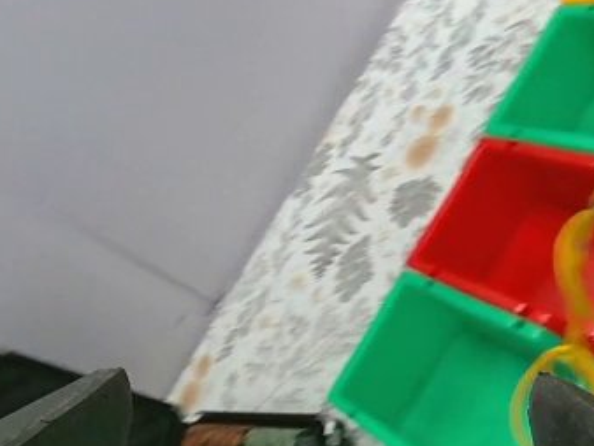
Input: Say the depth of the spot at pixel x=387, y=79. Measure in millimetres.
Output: 824 mm
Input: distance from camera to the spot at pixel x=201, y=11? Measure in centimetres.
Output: 78.2 cm
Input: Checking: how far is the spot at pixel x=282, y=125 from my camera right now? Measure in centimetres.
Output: 85.6 cm
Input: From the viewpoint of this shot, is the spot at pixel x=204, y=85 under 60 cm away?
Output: nope
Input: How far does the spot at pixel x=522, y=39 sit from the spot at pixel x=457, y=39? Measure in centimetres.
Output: 9.2 cm
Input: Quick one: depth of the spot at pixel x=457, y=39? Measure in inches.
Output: 30.0 in
